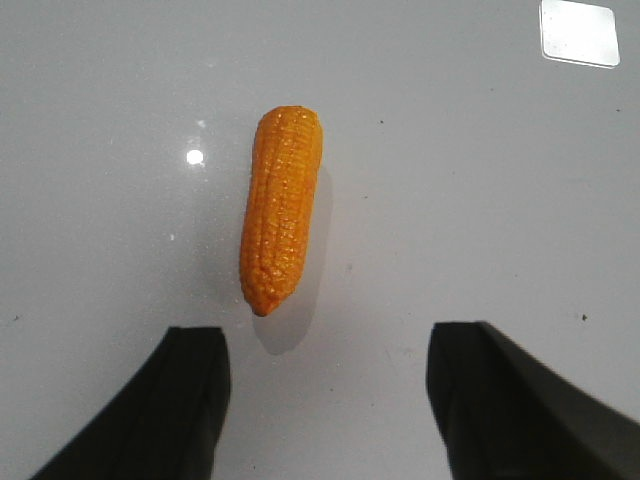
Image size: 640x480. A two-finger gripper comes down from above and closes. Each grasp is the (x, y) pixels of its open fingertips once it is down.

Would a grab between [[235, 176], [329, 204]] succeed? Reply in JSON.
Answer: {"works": true}

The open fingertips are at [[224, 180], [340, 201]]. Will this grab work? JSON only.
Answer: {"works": true}

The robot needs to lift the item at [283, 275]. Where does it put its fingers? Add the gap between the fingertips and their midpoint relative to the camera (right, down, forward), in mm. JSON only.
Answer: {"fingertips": [[231, 207], [328, 222]], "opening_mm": 62, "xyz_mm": [-23, -9, 313]}

